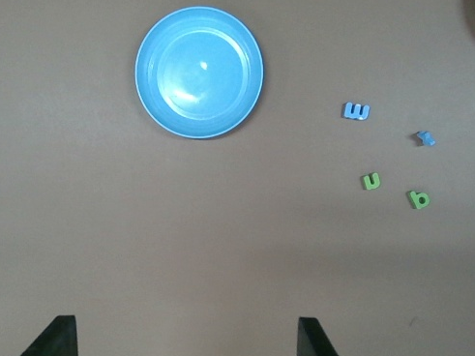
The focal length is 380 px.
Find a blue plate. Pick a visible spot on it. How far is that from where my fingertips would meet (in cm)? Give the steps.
Where the fingertips would meet: at (187, 338), depth ≈ 16.4 cm
Blue plate: at (198, 66), depth ≈ 59.4 cm
Ahead = object depth - fingertip depth = 59.4 - 16.4 = 43.0 cm
Right of the fingertips ≈ -0.9 cm
Down from the fingertips ≈ -26.9 cm
Distance = √(ahead² + right² + down²) = √(43.0² + (-0.9)² + (-26.9)²) = 50.7 cm
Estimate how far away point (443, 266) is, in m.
0.623
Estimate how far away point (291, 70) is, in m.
0.595
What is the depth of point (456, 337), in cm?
63.7
